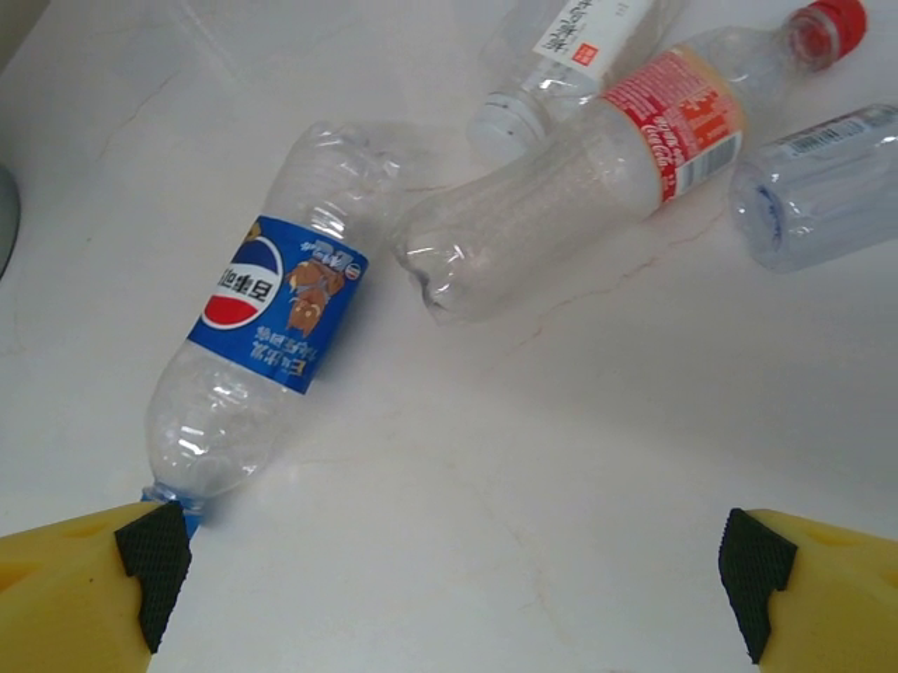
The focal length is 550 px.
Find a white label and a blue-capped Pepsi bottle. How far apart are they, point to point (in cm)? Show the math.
White label: at (591, 31), depth ≈ 27.0 cm
Blue-capped Pepsi bottle: at (257, 344), depth ≈ 26.1 cm
Difference across the image ≈ 22.3 cm
Depth difference = 27.0 - 26.1 = 0.9 cm
Straight-line distance = √(difference across the image² + depth difference²) = √(22.3² + 0.9²) = 22.3 cm
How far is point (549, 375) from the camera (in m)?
0.26
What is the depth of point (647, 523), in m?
0.23
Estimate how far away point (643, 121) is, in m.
0.23
